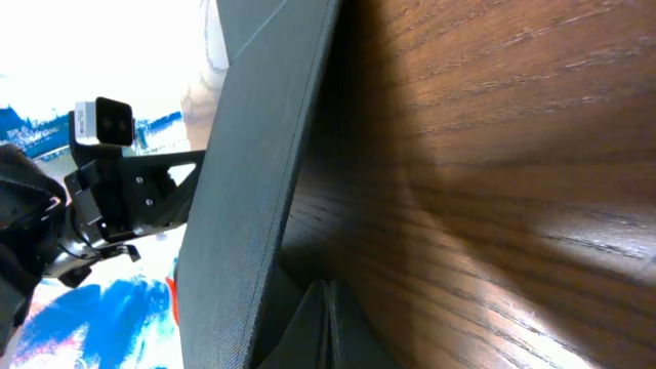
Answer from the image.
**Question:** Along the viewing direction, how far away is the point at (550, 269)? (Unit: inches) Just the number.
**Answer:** 2.7

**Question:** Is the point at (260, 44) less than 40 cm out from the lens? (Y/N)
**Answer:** Y.

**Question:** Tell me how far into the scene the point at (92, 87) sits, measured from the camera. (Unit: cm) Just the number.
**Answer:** 99.5

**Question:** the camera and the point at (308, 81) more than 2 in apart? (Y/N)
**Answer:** Y.

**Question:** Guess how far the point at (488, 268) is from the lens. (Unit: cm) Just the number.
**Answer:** 8.2

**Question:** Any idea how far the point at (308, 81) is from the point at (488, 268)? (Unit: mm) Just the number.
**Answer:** 70

